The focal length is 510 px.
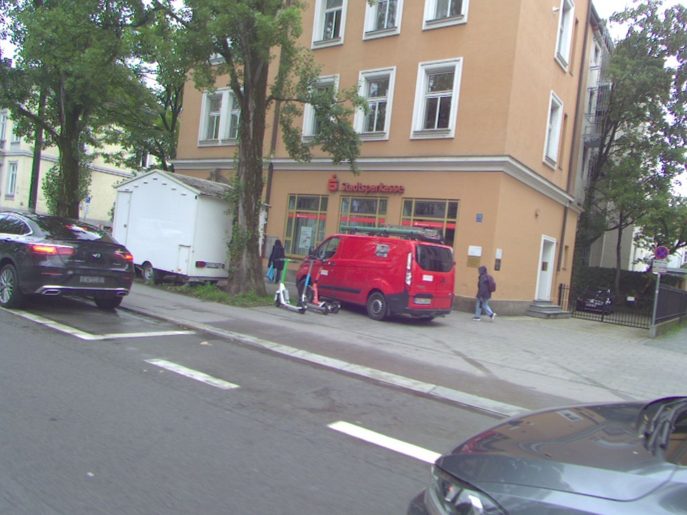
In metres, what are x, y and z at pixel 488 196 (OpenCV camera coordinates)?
(4.64, -1.89, 15.88)

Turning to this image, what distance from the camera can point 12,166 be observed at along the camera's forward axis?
39849mm

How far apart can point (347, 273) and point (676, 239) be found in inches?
1163

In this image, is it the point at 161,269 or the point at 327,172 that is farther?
the point at 327,172

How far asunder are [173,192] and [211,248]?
180cm

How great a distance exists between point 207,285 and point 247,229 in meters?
3.53

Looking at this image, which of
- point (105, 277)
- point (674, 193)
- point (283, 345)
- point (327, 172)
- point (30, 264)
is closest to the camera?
point (283, 345)

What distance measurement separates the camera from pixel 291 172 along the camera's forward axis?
70.9ft

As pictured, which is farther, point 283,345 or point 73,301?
point 73,301

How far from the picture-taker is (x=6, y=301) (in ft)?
30.0

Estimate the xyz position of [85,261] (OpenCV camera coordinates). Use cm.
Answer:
(-441, 8, 929)

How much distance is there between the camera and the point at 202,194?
44.6 feet

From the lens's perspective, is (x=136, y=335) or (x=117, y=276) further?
(x=117, y=276)

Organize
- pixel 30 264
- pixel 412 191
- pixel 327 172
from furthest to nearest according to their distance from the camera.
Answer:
pixel 327 172 > pixel 412 191 > pixel 30 264

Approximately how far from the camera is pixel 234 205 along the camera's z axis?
561 inches

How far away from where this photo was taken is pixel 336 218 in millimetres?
19830

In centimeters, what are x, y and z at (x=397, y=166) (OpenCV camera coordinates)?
(195, -314, 1816)

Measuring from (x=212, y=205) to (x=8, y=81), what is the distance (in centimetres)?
1000

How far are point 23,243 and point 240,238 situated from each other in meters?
5.25

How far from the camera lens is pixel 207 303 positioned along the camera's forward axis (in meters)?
12.1

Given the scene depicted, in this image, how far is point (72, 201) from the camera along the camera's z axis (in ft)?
65.5

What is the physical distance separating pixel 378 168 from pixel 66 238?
11.7 meters

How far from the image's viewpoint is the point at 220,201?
14259 mm
